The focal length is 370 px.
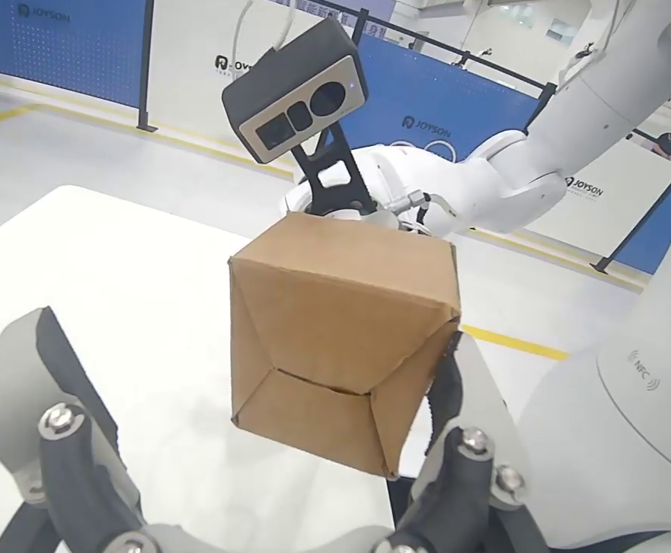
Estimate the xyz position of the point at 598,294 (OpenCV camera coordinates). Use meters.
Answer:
(2.085, 0.153, 3.207)

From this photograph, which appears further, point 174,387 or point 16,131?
point 16,131

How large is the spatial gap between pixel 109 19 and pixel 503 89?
9.474 feet

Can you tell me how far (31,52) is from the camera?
2.49m

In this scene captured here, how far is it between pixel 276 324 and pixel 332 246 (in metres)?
0.04

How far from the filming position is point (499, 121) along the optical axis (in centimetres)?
309.8

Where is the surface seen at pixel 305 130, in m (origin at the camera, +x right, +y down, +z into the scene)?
(-0.016, -0.077, 0.201)

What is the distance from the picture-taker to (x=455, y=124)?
3085mm

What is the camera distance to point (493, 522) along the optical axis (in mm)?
76

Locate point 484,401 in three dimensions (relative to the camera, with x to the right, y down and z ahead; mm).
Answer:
(39, 33, 100)

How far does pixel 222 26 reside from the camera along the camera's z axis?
2.56 metres

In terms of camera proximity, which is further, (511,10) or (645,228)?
(511,10)

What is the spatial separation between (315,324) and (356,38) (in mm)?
3037

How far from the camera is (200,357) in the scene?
443 mm

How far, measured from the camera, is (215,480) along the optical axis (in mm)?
324

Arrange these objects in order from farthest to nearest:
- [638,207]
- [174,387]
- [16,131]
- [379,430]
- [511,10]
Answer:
[511,10]
[638,207]
[16,131]
[174,387]
[379,430]

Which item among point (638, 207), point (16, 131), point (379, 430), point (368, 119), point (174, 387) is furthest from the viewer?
point (638, 207)

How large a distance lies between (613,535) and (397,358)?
377mm

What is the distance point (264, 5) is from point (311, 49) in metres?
2.94

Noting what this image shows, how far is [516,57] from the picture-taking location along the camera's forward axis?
4.70 m

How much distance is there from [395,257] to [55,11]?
11.641ft

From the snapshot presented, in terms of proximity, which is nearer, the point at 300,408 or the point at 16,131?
the point at 300,408

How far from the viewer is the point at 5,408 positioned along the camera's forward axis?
0.06 metres
